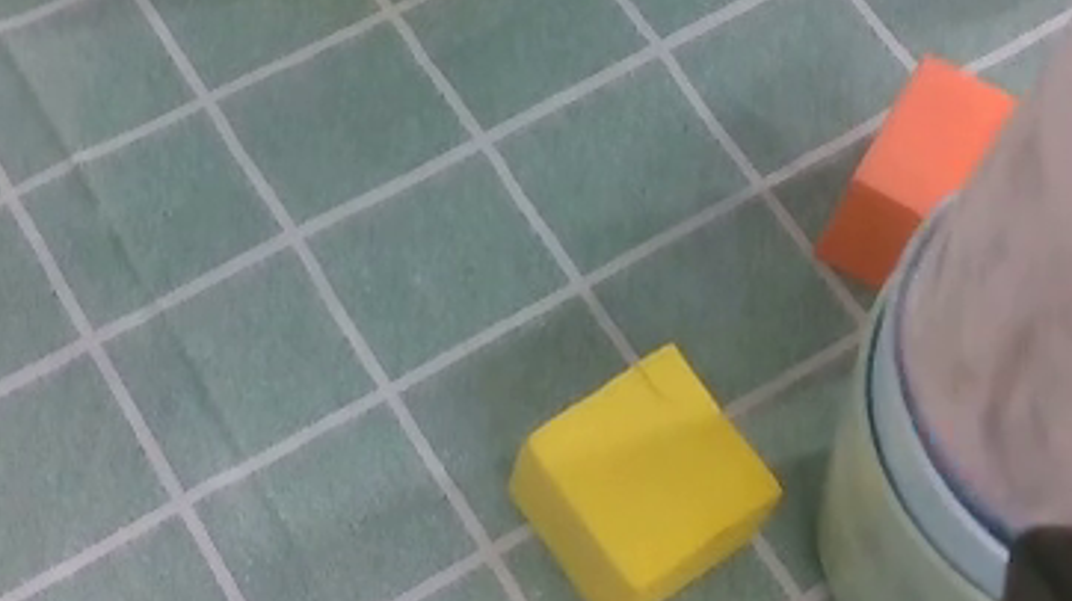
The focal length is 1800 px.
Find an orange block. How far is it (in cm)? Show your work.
Position in the image: (934, 140)
Opposite edges: (850, 274), (971, 77)
Size in the image = √((971 - 850)² + (274 - 77)²) = 231 px
Real size ≈ 5.1 cm
Distance = focal length × real size / size in the image = 1800 × 5.1 / 231 = 39.7 cm
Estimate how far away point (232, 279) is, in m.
0.410
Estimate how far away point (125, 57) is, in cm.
43.9
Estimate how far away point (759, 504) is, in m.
0.343
